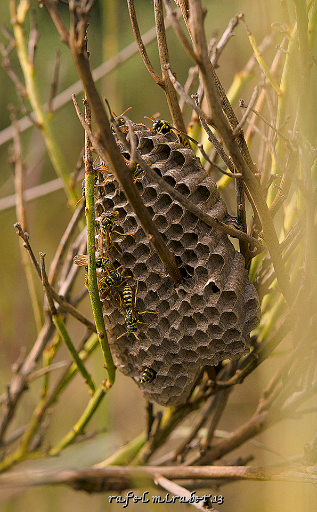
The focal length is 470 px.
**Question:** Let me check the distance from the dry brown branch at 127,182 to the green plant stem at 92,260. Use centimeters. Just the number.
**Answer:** 2.7

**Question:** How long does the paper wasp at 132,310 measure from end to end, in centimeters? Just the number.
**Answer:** 1.8

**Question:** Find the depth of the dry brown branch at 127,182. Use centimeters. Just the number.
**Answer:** 10.8

